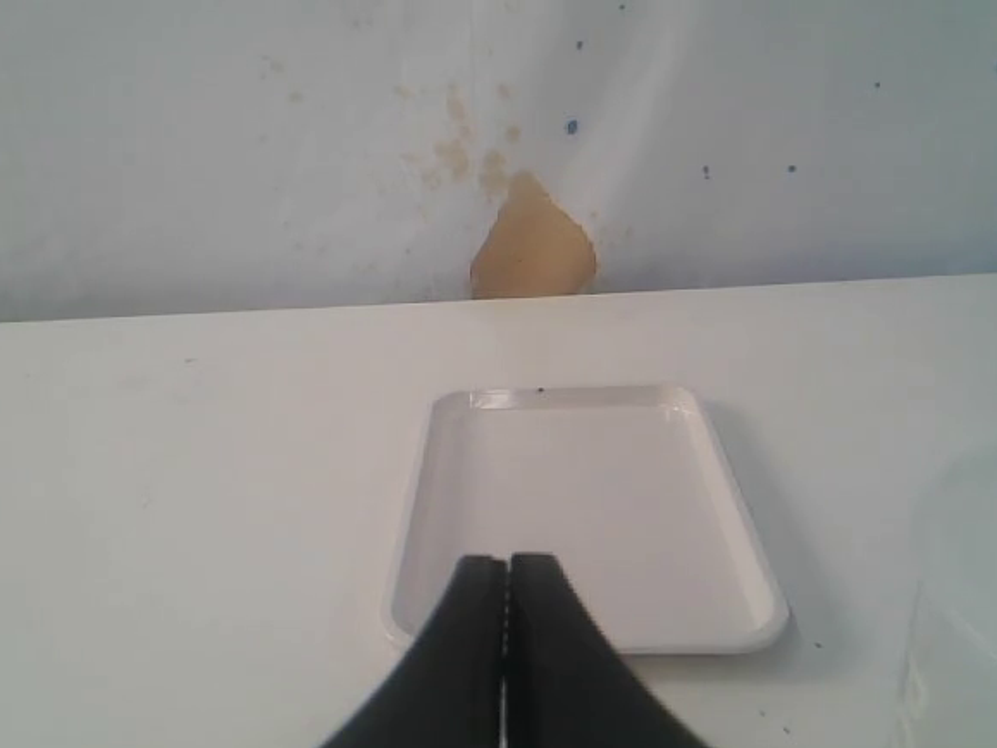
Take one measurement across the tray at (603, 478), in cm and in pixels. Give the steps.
Real size ≈ 17.3 cm
Edge pixels: (407, 519), (749, 519)
Size in pixels = 749 − 407 = 342 px
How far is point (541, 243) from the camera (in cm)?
72.0
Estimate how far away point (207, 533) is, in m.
0.454
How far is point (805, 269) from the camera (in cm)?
72.9
